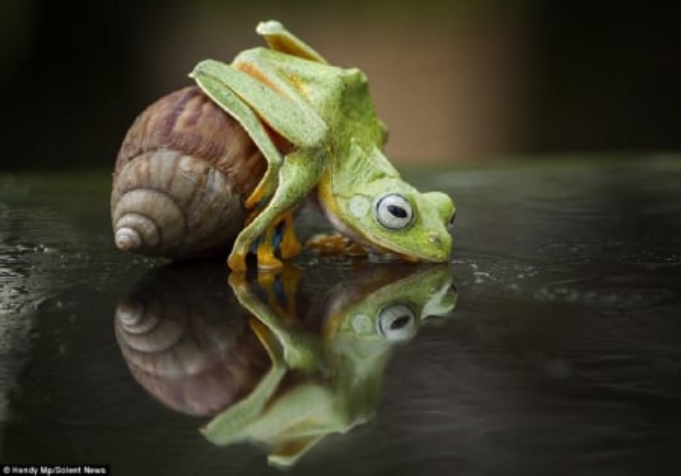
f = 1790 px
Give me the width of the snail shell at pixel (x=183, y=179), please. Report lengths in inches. 1.3 in, roughly.
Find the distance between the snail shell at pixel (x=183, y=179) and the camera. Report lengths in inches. It's roughly 13.9 in from the lens.
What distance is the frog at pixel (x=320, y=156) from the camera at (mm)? Close to 361 mm.
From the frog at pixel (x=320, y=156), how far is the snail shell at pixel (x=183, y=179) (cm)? Approximately 2.8 cm.
